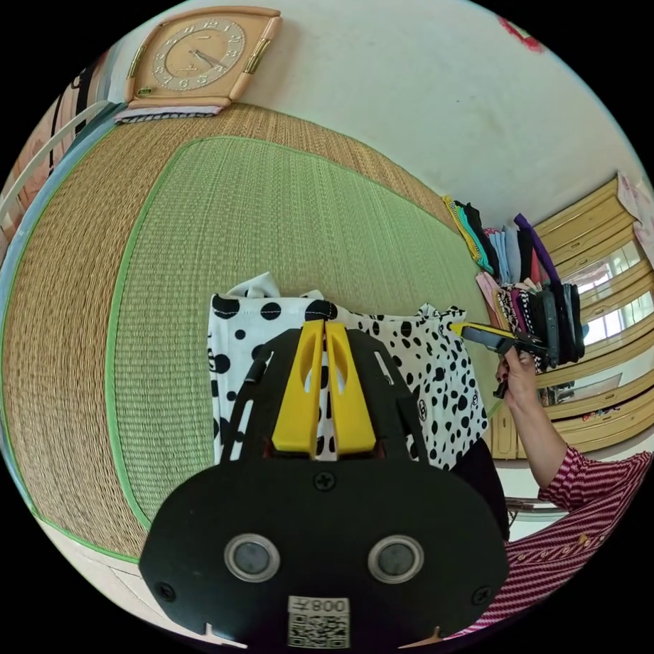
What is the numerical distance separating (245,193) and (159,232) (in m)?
0.192

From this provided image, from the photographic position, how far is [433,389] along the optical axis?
1.360 ft

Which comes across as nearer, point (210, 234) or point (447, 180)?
point (210, 234)

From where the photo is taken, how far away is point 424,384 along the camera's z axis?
1.303ft

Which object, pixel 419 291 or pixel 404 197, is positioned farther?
pixel 404 197

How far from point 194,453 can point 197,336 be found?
0.157m

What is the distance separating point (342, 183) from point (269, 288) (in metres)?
0.469

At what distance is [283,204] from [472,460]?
2.694 feet

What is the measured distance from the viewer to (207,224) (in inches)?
11.26

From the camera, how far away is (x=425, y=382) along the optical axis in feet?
1.320

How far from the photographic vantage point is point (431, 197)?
90.6 centimetres

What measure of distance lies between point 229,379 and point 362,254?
388 mm

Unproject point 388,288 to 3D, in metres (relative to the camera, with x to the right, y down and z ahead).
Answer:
(0.149, -0.094, 0.463)

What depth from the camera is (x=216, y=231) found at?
292 millimetres

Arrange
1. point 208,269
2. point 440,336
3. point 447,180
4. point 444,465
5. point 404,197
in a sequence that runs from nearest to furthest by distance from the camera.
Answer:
point 208,269 < point 444,465 < point 440,336 < point 404,197 < point 447,180

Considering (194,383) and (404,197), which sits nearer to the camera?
(194,383)

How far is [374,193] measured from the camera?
58.1 centimetres

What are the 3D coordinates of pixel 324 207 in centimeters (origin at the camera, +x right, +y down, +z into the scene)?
(-0.6, -29.1, 43.8)

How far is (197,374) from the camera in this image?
22.4 cm

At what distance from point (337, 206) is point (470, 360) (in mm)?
585

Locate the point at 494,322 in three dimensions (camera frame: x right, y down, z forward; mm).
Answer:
(839, -26, 787)

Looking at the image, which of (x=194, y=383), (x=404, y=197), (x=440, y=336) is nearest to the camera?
(x=194, y=383)

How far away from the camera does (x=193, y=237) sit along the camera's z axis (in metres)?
0.268
